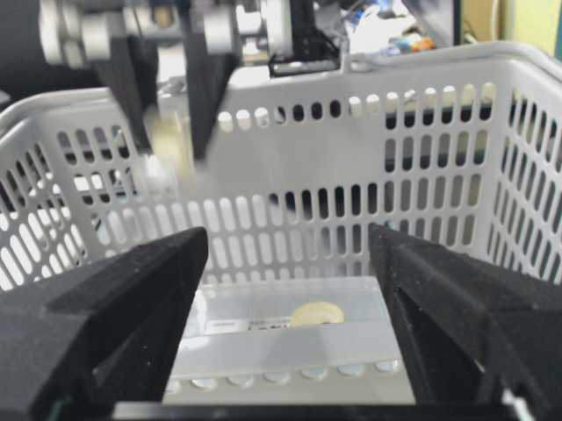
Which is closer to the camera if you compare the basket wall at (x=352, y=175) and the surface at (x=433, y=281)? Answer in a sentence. It's the surface at (x=433, y=281).
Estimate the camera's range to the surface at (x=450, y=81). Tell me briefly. 43.7cm or so.
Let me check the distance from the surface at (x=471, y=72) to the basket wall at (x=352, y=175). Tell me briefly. Approximately 12.1cm.
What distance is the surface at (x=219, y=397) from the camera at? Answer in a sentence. That's 25.3cm.
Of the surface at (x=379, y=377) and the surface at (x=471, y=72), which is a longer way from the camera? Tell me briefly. The surface at (x=471, y=72), by depth.
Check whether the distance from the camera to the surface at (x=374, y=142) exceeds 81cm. Nope.
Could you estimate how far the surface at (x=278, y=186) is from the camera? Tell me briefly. Somewhere near 48.0cm.
